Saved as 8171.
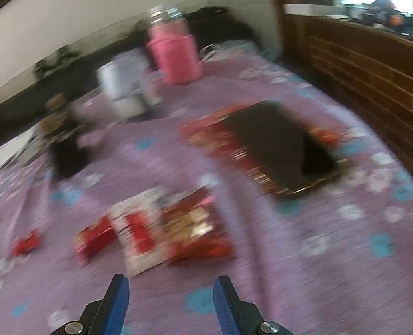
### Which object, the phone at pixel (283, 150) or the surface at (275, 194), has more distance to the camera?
the phone at pixel (283, 150)

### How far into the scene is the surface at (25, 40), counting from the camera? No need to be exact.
1218 millimeters

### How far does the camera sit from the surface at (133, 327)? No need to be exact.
137 millimeters

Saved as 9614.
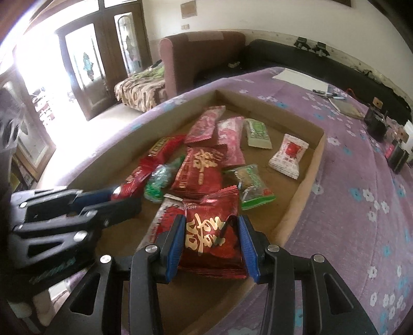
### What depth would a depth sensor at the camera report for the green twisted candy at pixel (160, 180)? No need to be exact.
158 millimeters

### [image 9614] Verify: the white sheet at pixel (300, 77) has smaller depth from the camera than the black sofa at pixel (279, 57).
yes

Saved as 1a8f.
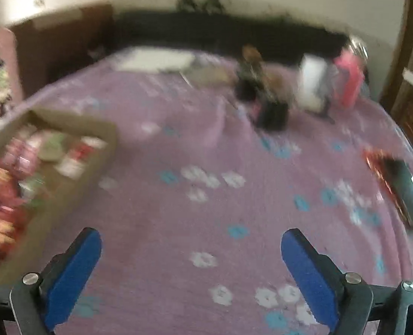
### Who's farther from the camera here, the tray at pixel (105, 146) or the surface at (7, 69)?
the surface at (7, 69)

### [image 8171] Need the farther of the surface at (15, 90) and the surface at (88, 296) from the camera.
the surface at (15, 90)

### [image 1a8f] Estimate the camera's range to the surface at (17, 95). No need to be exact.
1034 millimeters

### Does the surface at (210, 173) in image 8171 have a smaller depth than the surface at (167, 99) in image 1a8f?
yes

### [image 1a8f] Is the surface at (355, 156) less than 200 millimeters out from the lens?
no

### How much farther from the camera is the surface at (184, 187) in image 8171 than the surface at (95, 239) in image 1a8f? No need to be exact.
141 millimeters

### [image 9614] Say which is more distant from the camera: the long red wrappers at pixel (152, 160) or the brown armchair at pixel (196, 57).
the brown armchair

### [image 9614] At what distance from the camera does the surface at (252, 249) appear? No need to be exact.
78 millimeters

